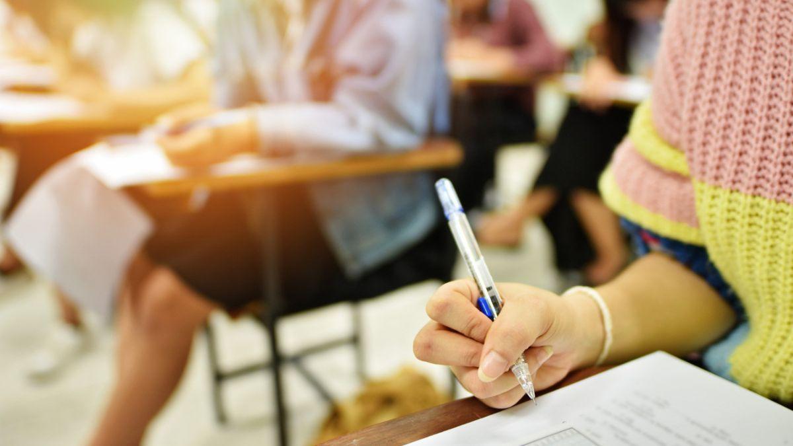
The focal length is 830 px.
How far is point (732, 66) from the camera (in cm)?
53.6
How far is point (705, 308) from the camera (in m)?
0.597
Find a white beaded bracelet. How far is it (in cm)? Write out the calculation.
Position in the image: (604, 316)
Edge pixels: (587, 287), (607, 356)
Span in the image = sqrt((607 - 587)**2 + (356 - 287)**2) = 72 px
Physical span ~ 4.9 cm
Distance = focal length * physical span / span in the image = 830 * 4.9 / 72 = 56.5 cm
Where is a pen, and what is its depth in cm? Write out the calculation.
Position in the image: (478, 269)
Edge pixels: (440, 180), (535, 403)
Span in the image = sqrt((535 - 440)**2 + (403 - 180)**2) = 242 px
Physical span ~ 15.1 cm
Distance = focal length * physical span / span in the image = 830 * 15.1 / 242 = 51.8 cm
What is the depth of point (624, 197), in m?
0.597
